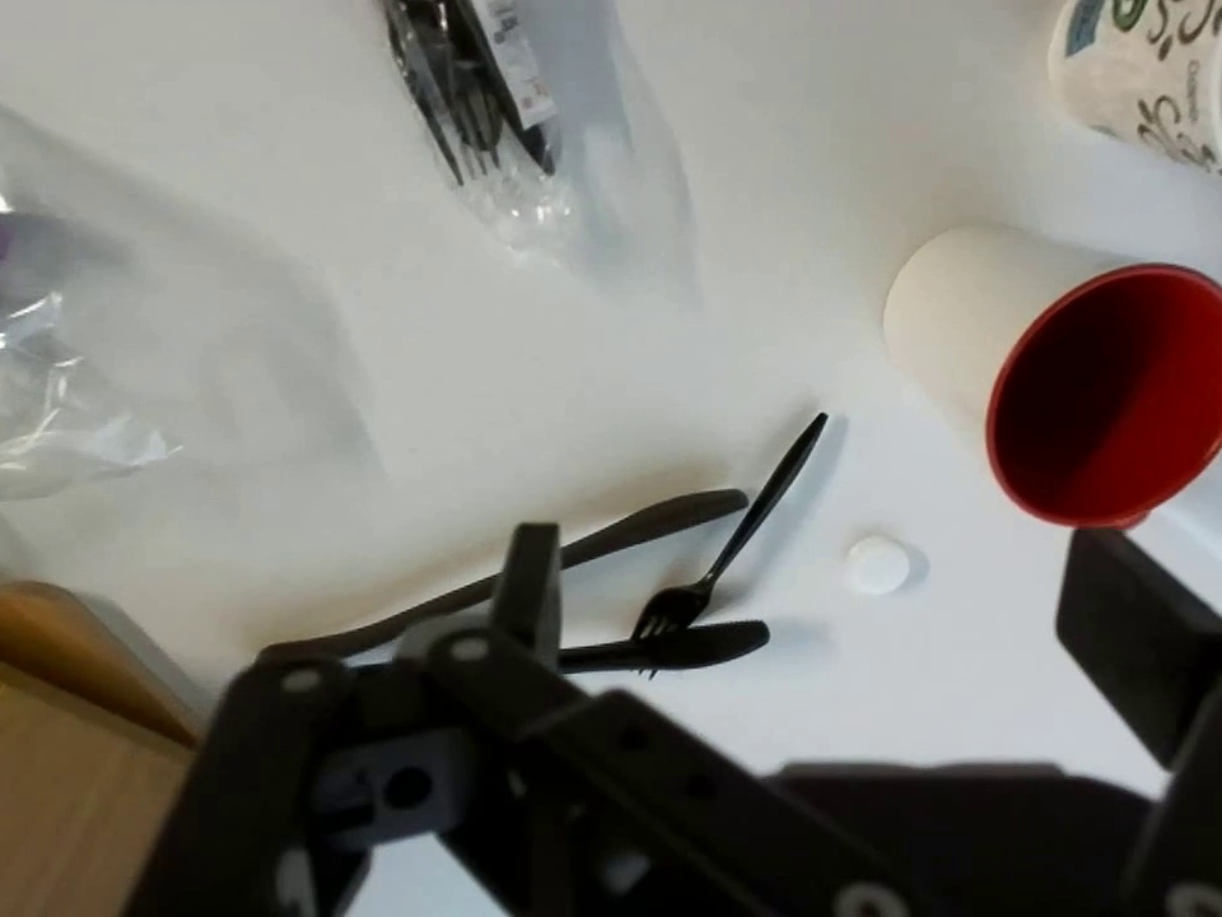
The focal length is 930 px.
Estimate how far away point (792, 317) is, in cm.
38.0
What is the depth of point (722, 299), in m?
0.37
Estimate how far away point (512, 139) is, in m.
0.33
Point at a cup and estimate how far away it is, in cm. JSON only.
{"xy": [1076, 354], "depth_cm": 35.9}
